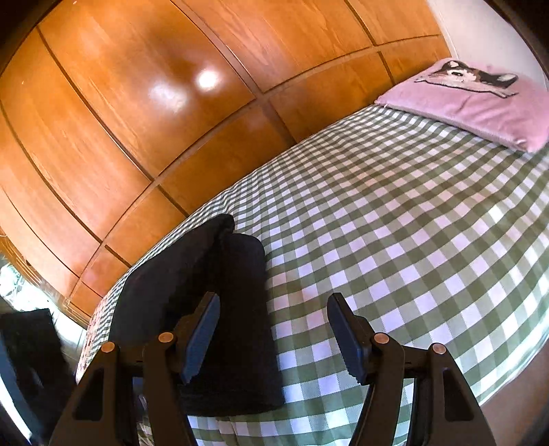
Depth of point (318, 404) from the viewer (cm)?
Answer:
Around 11.3 centimeters
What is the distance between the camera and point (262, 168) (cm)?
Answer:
Around 49.7 centimeters
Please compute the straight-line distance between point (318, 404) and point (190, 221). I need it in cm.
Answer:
Around 52.6 centimeters
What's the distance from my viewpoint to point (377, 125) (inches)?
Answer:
Around 13.1 inches
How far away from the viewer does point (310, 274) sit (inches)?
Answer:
Around 7.9 inches
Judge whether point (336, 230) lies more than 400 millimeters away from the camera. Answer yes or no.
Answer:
No
